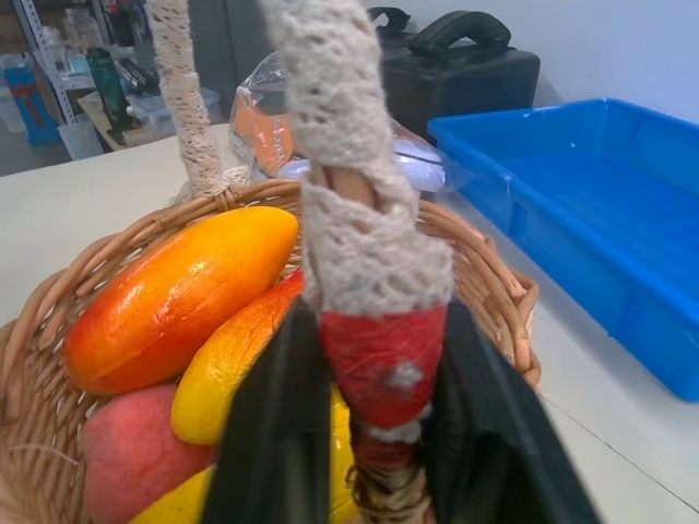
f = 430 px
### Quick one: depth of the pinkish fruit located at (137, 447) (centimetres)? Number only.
15.8

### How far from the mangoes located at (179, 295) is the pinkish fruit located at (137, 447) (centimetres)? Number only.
5.9

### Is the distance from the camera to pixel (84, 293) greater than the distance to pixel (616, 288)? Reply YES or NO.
NO.

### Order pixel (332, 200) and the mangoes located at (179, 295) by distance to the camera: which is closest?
pixel (332, 200)

